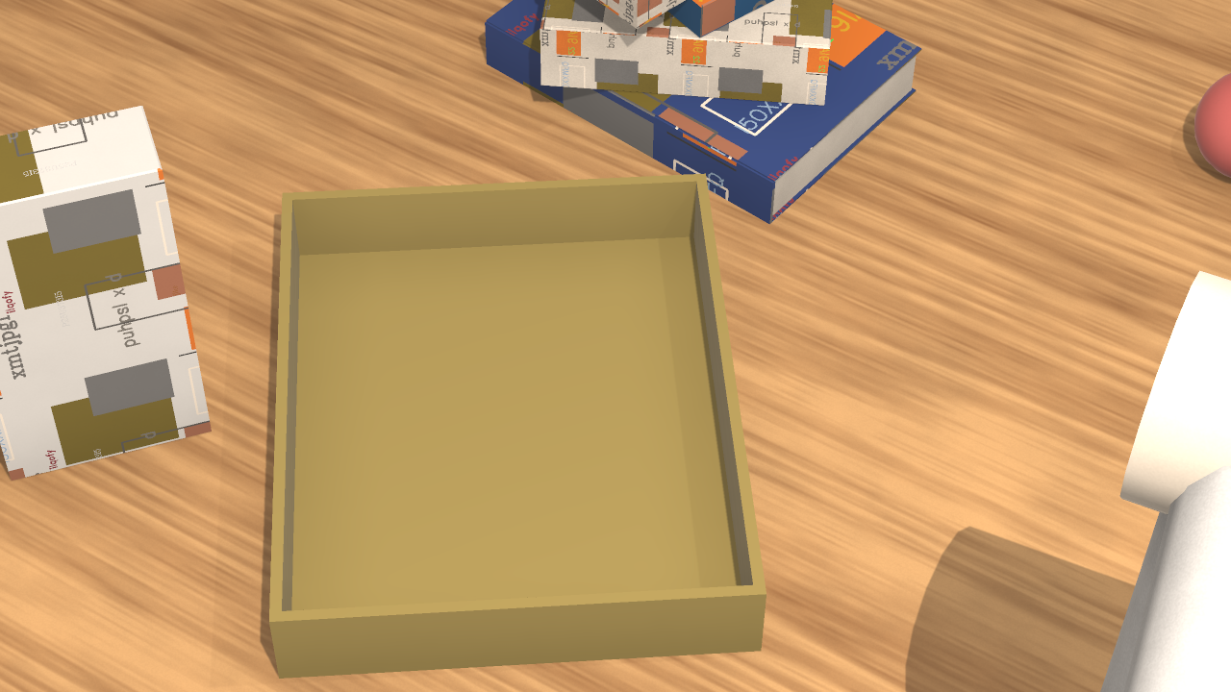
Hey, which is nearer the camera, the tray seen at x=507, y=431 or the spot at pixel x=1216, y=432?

spot at pixel x=1216, y=432

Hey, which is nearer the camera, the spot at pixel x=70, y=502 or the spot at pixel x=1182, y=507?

spot at pixel x=1182, y=507

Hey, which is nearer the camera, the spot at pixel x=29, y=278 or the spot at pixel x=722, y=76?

spot at pixel x=29, y=278

